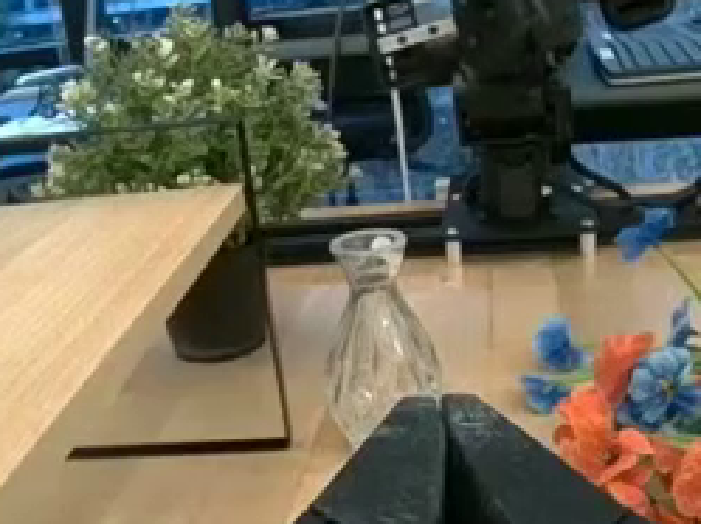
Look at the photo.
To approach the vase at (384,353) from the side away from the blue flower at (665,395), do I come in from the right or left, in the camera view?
left
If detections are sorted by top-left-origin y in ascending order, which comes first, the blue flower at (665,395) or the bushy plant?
the bushy plant
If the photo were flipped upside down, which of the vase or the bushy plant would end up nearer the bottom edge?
the bushy plant
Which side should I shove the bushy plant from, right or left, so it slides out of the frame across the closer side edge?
right
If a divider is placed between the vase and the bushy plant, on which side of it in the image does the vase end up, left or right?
right
